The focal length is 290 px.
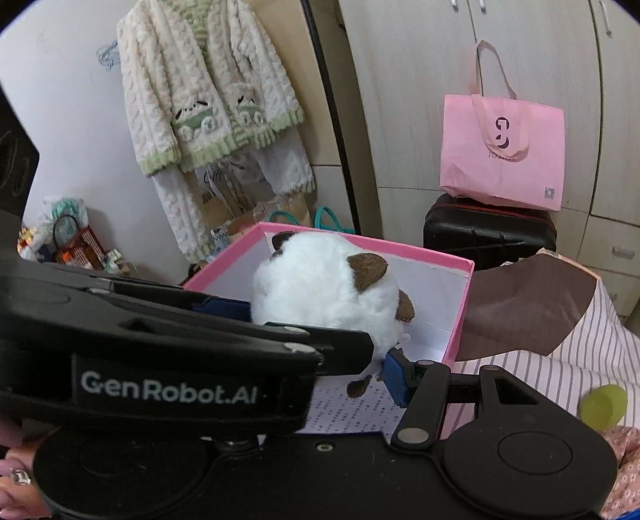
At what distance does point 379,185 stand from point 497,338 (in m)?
0.733

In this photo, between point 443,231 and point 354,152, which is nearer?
point 443,231

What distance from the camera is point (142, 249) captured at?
1.221 m

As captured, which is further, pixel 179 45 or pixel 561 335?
pixel 179 45

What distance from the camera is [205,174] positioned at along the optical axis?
124.1cm

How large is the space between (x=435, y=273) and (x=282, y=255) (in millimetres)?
128

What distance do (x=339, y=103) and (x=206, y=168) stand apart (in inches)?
26.96

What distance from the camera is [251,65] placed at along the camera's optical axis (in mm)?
742

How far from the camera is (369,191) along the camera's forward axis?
1.133 meters

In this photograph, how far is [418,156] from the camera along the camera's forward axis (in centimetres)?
77.5

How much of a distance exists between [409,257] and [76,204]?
125.5 cm

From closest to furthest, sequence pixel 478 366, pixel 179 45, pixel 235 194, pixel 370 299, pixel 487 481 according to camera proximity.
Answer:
pixel 487 481
pixel 370 299
pixel 478 366
pixel 179 45
pixel 235 194

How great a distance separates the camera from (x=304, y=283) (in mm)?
116

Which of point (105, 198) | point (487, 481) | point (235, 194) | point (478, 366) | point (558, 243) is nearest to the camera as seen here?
point (487, 481)

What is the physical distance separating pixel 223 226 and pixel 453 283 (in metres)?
1.144

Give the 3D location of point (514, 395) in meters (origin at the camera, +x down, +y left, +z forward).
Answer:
(0.034, -0.057, 0.072)

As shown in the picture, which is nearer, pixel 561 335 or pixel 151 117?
pixel 561 335

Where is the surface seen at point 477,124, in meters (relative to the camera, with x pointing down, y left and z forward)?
(-0.368, -0.359, 0.566)

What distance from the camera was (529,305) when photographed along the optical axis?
0.987 feet

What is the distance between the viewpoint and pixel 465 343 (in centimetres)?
26.0

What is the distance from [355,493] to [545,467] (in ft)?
0.123

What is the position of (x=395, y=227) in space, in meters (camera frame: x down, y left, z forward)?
(-0.180, -0.235, 0.979)

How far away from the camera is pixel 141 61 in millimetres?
511
